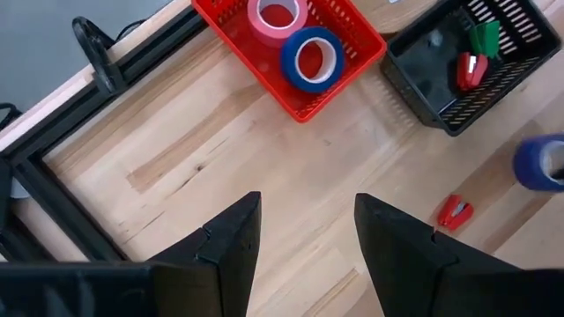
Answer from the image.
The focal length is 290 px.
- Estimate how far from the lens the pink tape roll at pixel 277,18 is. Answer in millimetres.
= 313
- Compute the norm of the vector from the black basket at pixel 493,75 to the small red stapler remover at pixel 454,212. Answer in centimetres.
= 16.2
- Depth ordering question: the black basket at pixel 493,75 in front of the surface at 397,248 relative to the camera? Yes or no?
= no
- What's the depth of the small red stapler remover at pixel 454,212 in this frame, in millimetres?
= 314
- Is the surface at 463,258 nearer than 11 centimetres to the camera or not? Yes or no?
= yes
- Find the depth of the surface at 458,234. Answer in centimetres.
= 32.6
